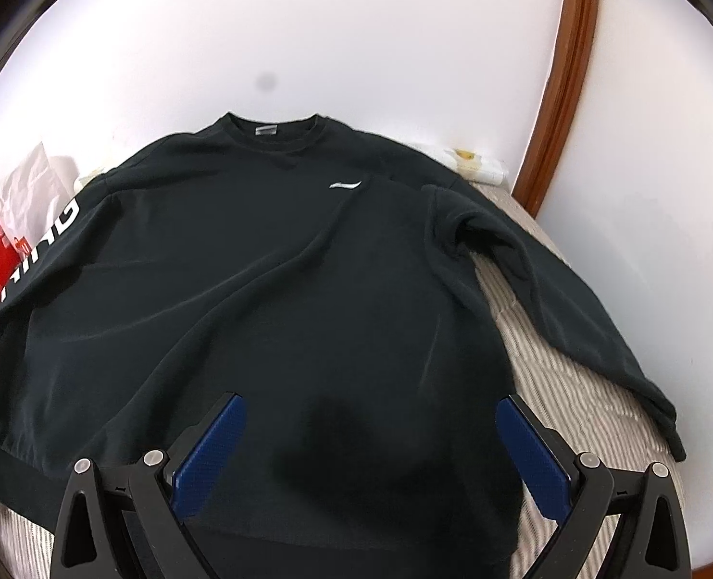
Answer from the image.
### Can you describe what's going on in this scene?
A black long-sleeved top is spread out on a pale, ribbed or striped surface beside white walls, with a strip of brown trim on the right. One of its sleeves has white lettering, and a whitish plastic bag and something red are partly visible at the left edge. Two dark gripper fingers with blue pads reach in from the bottom of the view.

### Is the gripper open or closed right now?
It is wide open.

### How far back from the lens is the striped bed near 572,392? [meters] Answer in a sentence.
Looking through the camera, the striped bed near 572,392 is about 0.207 m away.

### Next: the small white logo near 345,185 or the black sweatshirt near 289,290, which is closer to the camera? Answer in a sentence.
Of the small white logo near 345,185 and the black sweatshirt near 289,290, the lower depth value goes to the black sweatshirt.

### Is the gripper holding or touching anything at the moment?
Nothing is held between the gripper's fingers, though they are in front of the dark fabric and it's hard to tell whether they touch it.

